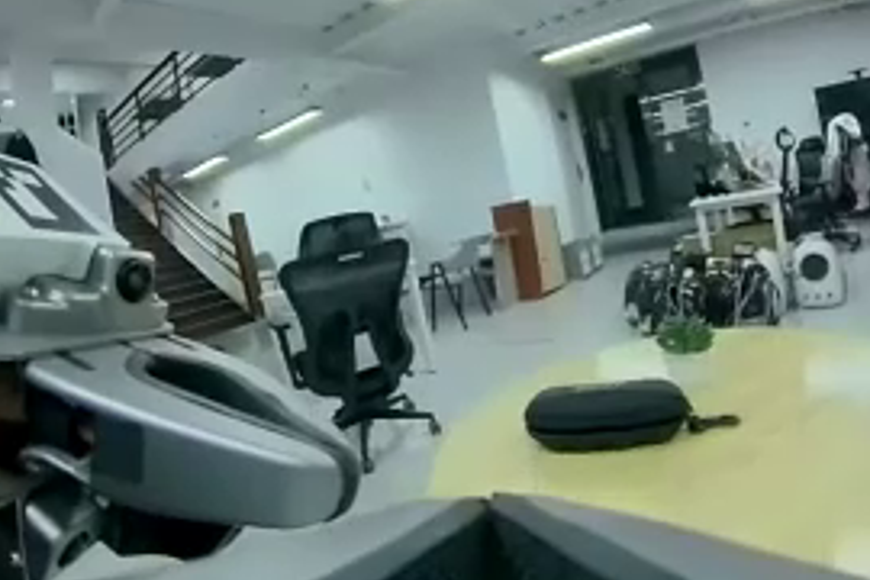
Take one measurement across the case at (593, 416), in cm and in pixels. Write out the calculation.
Physical size ≈ 16.3 cm
Endpoints: (526, 422), (693, 409)
Apparent size = √((693 − 526)² + (422 − 409)²) = 168 px
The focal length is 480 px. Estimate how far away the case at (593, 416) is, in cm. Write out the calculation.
Distance from the camera = focal length × physical size ÷ apparent size = 480 × 16.3 ÷ 168 = 46.6 cm
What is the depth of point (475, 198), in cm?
471.1
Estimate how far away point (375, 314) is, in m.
1.956
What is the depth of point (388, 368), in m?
1.958
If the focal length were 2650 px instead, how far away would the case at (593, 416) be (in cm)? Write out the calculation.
Distance from the camera = focal length × physical size ÷ apparent size = 2650 × 16.3 ÷ 168 = 257.1 cm
